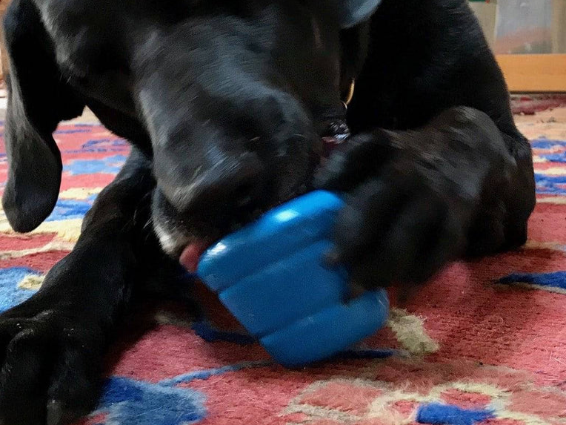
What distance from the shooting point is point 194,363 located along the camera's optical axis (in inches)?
29.7

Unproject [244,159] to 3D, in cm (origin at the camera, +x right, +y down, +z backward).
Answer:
(-3, -4, -66)

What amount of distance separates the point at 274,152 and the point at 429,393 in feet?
0.76

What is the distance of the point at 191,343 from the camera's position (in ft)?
2.65

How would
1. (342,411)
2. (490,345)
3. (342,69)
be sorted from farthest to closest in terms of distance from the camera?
(342,69), (490,345), (342,411)

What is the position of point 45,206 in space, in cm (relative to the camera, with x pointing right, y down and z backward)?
(-28, -1, -99)

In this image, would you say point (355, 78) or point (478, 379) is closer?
point (478, 379)

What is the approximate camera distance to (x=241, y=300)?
2.21ft

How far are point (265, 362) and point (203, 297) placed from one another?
232 millimetres

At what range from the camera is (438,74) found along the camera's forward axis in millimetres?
1006

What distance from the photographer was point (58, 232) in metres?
1.33

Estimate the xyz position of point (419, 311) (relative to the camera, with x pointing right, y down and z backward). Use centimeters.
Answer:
(14, 10, -85)

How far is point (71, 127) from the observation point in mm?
3260

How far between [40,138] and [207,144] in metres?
0.37

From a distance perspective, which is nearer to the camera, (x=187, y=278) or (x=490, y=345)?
(x=490, y=345)

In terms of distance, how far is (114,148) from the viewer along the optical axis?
8.14 ft

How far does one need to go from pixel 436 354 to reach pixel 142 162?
0.51 meters

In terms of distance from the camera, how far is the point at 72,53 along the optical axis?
2.66ft

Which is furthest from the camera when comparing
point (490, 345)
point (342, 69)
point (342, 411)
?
point (342, 69)

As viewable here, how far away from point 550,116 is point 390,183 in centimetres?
274

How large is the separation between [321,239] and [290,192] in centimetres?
7

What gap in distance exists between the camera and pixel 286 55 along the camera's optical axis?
0.79 meters
